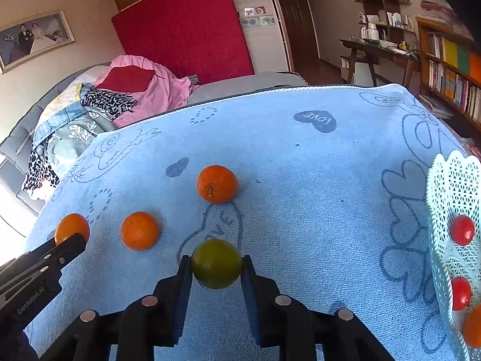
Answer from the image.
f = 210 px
If I tell a helper to swap the green fruit at (216, 260) with the orange fruit at (141, 230), in which direction would they carry the green fruit at (216, 260) across the image, left or right? Answer in JSON.
Answer:
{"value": "left"}
To guard the green fruit at (216, 260) against a sideways collision with the orange fruit at (141, 230), on which side of the green fruit at (216, 260) should a bumper go, left or right? Answer in JSON.
Answer:
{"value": "left"}
If you moved straight from the lens to each object at the same pace, which trip, to the orange fruit at (141, 230) or the green fruit at (216, 260), would be slower? Answer in JSON.
Answer:
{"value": "the orange fruit"}
